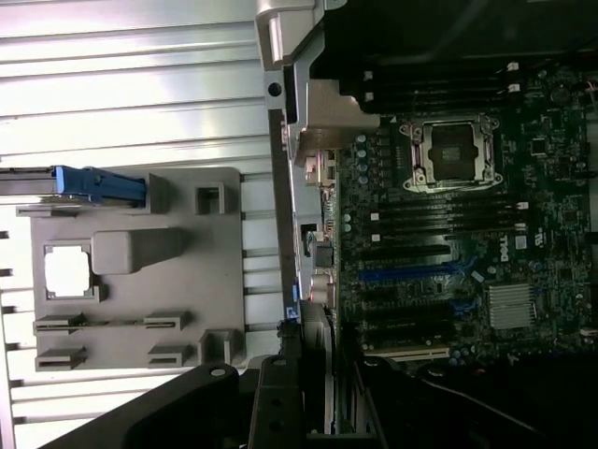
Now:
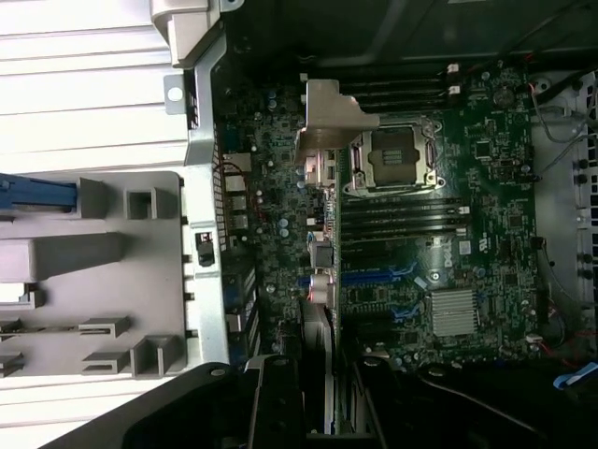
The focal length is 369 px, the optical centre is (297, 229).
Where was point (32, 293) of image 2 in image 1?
[96, 287]
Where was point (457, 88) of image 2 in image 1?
[517, 86]
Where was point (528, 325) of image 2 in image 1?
[582, 319]
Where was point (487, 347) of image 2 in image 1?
[542, 340]
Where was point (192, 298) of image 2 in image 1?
[251, 293]
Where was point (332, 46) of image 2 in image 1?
[399, 44]
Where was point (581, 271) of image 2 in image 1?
out of view
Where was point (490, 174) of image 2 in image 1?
[545, 170]
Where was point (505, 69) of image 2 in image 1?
[561, 68]
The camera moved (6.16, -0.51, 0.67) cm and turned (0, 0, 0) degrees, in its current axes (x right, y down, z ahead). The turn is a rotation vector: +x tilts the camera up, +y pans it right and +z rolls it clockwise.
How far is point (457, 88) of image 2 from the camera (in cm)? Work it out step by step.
In image 1: (517, 86)
Lens distortion: small
Corrected for the turn = (517, 86) rotated by (0, 0, 0) degrees = (517, 86)
Parallax in x = 517 - 457 = 60 px
Pixels from centre = 517 - 297 = 220 px
Depth = (focal length × move right - pixels from centre × move ahead) / parallax = (369 × 6.16 - 220 × 0.67) / 60 = (2273.04 - 147.4) / 60 = 2125.64 / 60 = 35.4 cm
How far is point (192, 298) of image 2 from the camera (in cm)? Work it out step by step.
In image 1: (251, 293)
Lens distortion: small
Corrected for the turn = (251, 293) rotated by (0, 0, 0) degrees = (251, 293)
Parallax in x = 251 - 192 = 59 px
Pixels from centre = 251 - 297 = -46 px
Depth = (focal length × move right - pixels from centre × move ahead) / parallax = (369 × 6.16 - (-46) × 0.67) / 59 = (2273.04 - (-30.82)) / 59 = 2303.86 / 59 = 39.0 cm
